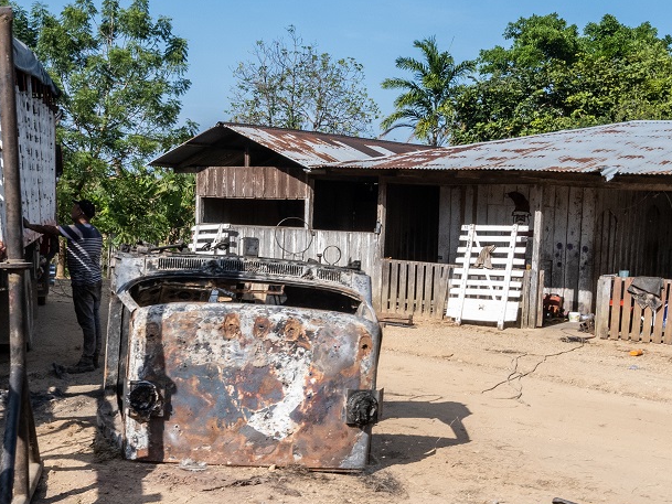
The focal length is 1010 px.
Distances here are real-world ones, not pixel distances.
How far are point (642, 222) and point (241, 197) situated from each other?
7592 mm

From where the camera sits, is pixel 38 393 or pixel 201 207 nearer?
pixel 38 393

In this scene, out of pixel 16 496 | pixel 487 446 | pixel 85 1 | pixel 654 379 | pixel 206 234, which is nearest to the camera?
pixel 16 496

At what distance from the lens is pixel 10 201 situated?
19.1 ft

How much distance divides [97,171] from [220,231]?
743 cm

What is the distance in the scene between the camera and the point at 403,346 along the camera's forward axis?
13.8 m

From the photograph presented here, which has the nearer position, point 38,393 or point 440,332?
point 38,393

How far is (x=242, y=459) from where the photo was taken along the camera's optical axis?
652 centimetres

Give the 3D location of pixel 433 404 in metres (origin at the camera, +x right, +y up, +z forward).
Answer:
(0.93, -1.48, 9.76)

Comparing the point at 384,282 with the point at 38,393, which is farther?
the point at 384,282

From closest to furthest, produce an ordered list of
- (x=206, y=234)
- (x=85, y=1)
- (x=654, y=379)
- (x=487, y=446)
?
(x=487, y=446) → (x=654, y=379) → (x=206, y=234) → (x=85, y=1)

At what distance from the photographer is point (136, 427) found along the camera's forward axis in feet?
21.1

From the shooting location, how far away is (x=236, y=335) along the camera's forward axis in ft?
21.1

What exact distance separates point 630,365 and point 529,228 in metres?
4.55

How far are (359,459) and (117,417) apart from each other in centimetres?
163

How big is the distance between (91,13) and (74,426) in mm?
22448

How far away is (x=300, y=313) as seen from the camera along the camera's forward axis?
6539 millimetres

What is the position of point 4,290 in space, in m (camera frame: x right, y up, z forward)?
(-3.27, -0.38, 9.76)

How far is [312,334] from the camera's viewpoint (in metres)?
6.51

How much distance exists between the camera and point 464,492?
6.62 metres

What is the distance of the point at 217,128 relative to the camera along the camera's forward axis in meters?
19.3

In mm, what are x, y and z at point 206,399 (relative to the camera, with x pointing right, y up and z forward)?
(-842, -963, 6473)

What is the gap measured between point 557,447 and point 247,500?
312 cm
